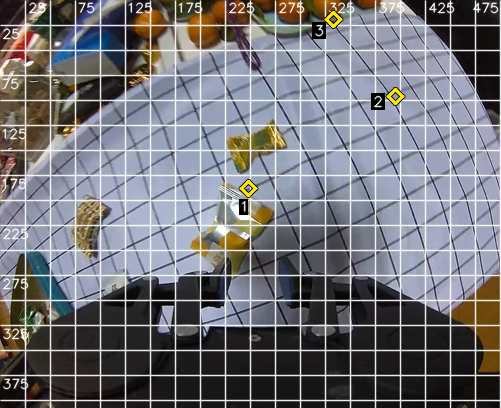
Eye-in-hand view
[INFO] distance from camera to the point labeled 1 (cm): 22.1
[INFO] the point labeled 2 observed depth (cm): 20.7
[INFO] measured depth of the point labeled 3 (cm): 21.1
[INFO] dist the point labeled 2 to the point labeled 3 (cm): 12.4
